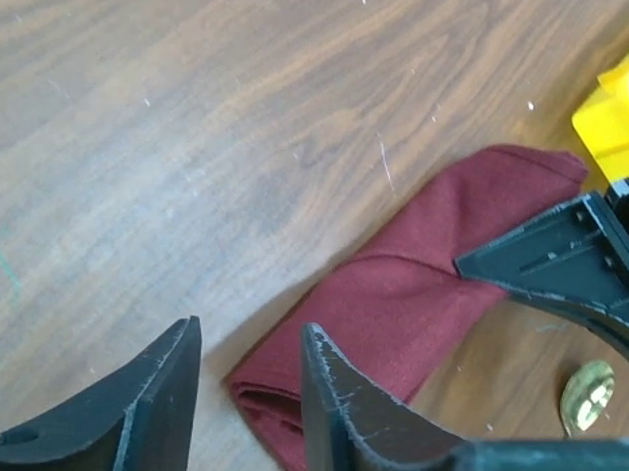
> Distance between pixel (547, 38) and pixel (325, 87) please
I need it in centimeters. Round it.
23 cm
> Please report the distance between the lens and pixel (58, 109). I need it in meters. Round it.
0.27 m
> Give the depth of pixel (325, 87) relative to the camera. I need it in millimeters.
349 mm
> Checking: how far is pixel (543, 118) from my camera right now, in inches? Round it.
17 in
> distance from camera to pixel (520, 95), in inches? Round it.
17 in
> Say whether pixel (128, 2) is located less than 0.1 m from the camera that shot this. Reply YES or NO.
NO
